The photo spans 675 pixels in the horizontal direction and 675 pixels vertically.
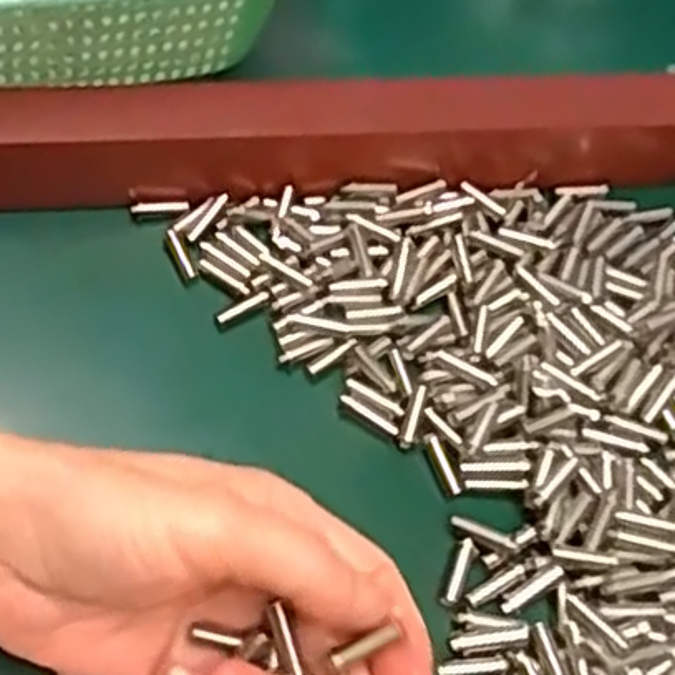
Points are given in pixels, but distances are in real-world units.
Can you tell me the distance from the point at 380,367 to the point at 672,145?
15.9 cm

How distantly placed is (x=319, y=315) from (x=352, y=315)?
0.012m

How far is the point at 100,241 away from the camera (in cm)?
35.9

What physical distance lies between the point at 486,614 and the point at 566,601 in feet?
0.076

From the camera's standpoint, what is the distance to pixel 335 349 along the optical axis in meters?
0.358

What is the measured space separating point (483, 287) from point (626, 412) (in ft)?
0.202

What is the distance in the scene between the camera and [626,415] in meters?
0.368

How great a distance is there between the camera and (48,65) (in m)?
0.358

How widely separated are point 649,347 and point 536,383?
4.6 centimetres

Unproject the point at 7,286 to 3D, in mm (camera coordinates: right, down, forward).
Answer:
(-112, -17, 340)

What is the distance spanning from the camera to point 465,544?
332mm

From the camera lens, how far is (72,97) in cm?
34.7

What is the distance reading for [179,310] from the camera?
35.6cm

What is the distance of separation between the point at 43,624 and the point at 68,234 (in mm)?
151

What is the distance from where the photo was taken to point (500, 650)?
1.038 ft

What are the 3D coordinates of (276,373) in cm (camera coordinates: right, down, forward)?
(-2.2, 1.2, 35.5)

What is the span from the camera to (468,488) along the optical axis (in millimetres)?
343

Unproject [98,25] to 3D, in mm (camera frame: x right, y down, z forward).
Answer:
(-83, -109, 349)
